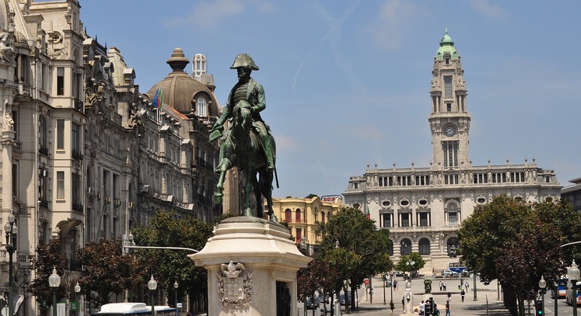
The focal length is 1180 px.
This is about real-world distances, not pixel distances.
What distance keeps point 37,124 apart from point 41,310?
37.9 feet

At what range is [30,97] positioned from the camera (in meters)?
72.3

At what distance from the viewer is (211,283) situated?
2622 centimetres

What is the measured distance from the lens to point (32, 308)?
7240cm

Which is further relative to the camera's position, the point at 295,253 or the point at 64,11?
the point at 64,11

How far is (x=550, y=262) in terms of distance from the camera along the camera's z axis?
73.8 m

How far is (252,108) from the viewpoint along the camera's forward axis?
2737 cm

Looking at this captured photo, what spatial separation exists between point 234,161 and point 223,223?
1608 millimetres

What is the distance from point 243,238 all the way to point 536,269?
50.3 meters

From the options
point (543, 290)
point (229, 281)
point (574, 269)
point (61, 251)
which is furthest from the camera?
point (61, 251)

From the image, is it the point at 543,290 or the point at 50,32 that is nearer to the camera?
the point at 543,290

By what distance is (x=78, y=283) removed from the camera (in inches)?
2762

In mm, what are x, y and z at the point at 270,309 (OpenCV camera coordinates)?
(-442, 3311, 25863)

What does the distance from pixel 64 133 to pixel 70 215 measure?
5426mm

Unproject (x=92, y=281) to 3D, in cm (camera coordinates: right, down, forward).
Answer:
(-1188, 741, 7096)

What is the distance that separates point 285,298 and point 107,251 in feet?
152

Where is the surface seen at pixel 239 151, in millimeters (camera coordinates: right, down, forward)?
(-1163, -143, 27235)

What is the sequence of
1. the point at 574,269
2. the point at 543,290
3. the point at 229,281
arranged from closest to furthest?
the point at 229,281 → the point at 574,269 → the point at 543,290

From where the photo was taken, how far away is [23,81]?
72.6 meters

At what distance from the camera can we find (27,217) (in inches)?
2862

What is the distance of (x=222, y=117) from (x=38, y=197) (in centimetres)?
4829

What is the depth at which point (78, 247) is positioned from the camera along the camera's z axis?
7833 centimetres

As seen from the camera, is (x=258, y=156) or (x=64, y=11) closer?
(x=258, y=156)
